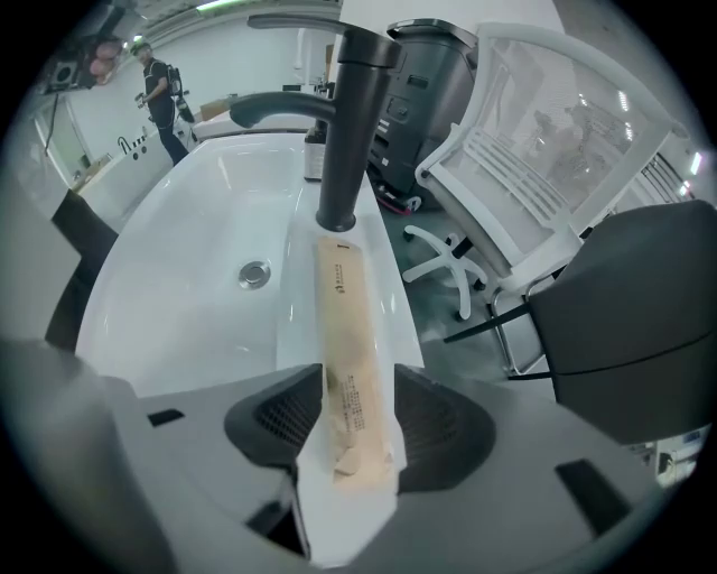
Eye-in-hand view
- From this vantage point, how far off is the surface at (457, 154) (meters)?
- 0.396 meters
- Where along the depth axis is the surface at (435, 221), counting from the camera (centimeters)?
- 101.2 centimeters
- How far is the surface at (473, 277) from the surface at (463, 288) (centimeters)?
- 26.8 centimeters
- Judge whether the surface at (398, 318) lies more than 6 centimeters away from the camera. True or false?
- true
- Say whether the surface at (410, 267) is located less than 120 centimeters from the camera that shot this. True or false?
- true
